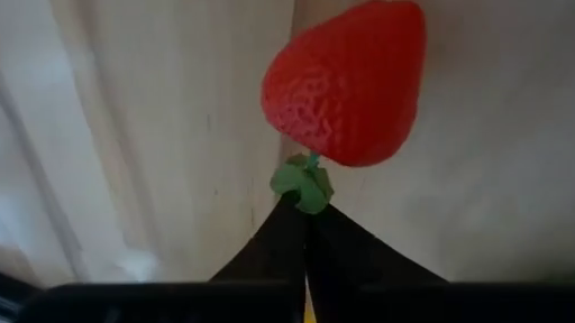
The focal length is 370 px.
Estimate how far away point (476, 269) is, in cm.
14.5
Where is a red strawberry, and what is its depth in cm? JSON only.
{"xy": [349, 85], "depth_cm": 7.8}
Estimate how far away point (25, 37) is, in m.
0.148
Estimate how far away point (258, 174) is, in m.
0.152
